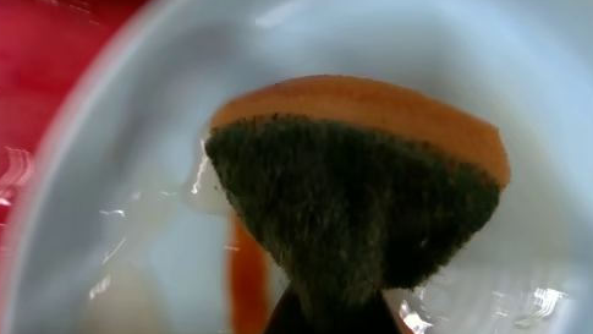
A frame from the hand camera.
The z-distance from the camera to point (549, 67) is 0.115 m.
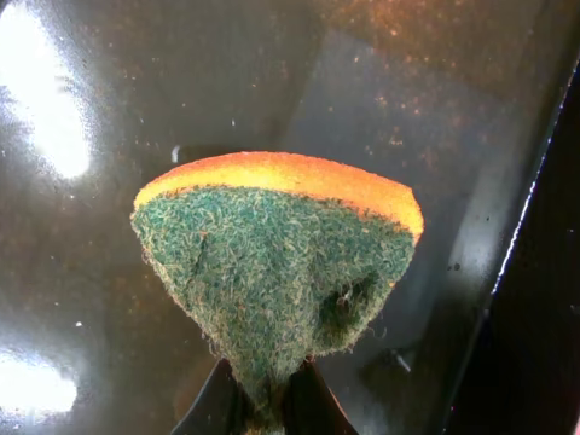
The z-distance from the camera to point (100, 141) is 0.110 m.
